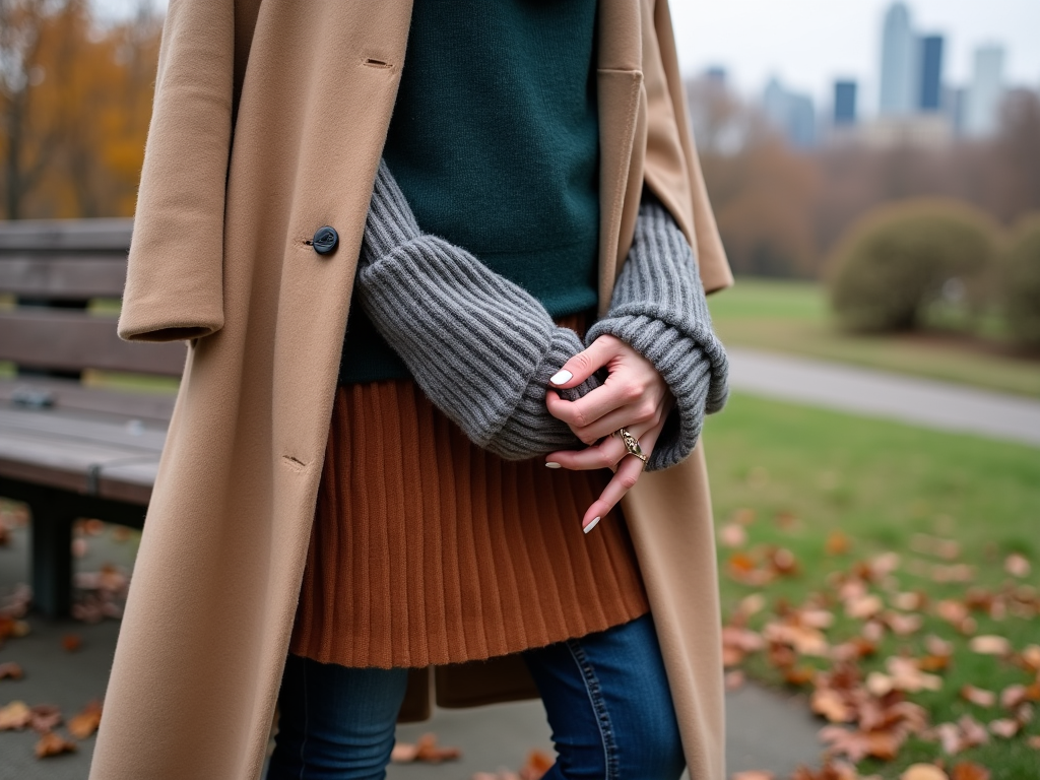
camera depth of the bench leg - 3.83 meters
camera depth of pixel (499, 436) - 1.97 meters
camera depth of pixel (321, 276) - 1.98 meters
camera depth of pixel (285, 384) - 2.00 meters
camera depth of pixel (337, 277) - 1.97 meters
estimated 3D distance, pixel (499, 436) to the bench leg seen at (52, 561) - 2.25 meters
